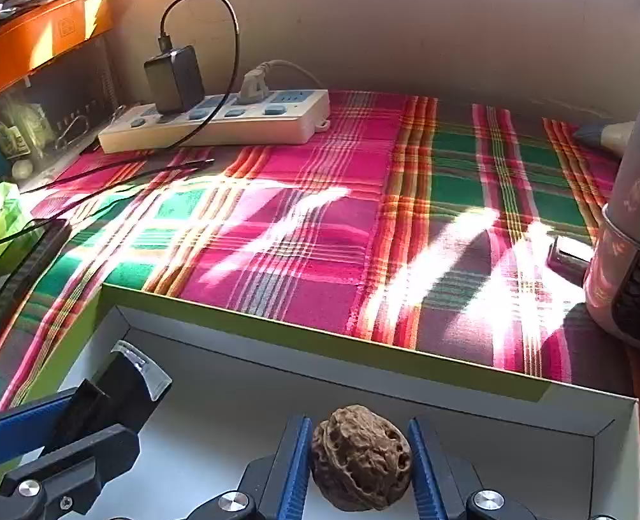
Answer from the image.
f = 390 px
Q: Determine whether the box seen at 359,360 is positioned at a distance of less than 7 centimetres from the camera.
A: No.
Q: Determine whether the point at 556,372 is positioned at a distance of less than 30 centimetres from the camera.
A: Yes.
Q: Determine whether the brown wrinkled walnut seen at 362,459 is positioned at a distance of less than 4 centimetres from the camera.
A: No.
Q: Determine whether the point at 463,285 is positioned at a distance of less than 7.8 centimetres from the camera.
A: No.
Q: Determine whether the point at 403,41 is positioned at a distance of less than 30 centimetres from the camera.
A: No.
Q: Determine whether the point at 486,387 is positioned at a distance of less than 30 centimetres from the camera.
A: Yes.
